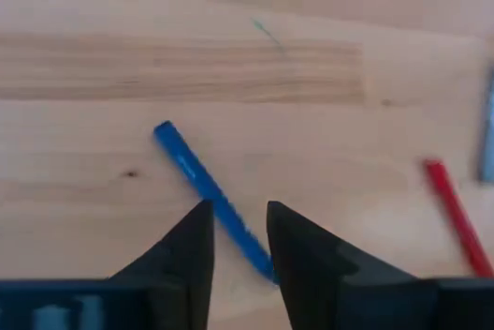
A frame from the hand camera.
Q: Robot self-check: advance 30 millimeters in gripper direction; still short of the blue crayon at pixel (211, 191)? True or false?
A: false
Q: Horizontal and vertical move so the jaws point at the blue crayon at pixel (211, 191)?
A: 11 millimeters left / 4 millimeters up
